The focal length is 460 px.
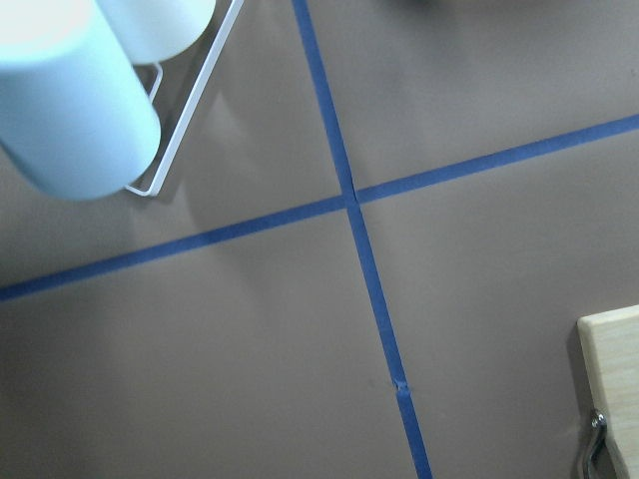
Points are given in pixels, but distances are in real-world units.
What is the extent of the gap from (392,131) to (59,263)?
255mm

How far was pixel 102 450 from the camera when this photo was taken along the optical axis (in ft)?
1.090

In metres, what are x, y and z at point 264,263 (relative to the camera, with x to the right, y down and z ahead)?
(-0.039, 0.015, 0.326)

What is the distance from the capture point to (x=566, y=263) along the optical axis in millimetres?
318

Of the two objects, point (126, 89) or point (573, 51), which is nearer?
point (126, 89)

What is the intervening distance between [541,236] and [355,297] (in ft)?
0.440

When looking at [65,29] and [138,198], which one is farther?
[138,198]

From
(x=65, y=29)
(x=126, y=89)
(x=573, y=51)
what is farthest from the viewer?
(x=573, y=51)

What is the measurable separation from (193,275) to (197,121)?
109mm

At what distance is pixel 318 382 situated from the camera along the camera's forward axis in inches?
12.82

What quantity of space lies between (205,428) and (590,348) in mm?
271

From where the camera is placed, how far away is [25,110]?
18.6cm

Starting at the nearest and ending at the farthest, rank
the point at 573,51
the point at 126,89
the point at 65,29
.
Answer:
the point at 65,29, the point at 126,89, the point at 573,51

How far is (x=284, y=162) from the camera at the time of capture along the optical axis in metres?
0.325

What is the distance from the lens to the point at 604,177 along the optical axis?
0.316m

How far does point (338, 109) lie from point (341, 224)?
0.080 meters

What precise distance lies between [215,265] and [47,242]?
0.123 meters

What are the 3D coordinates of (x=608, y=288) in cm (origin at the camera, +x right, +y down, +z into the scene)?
(19.7, 3.2, 31.7)

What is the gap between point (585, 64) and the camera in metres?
0.316

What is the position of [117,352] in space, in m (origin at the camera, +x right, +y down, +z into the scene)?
(-0.145, 0.079, 0.331)

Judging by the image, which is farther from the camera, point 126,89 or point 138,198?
point 138,198

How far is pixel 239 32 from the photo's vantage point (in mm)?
325

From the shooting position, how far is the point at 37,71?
0.581 ft
